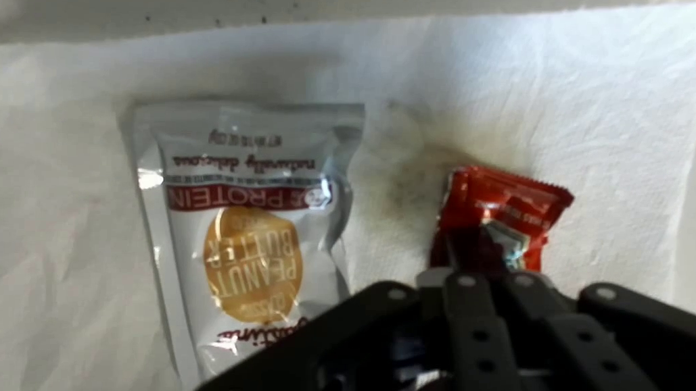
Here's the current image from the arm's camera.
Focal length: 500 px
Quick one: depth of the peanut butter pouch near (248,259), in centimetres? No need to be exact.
16
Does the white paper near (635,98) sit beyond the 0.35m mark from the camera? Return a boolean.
False
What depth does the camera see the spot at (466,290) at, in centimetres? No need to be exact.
12
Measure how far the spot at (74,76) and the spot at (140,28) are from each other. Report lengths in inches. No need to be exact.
1
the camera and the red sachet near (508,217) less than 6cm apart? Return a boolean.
False
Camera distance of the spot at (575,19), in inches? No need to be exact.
5
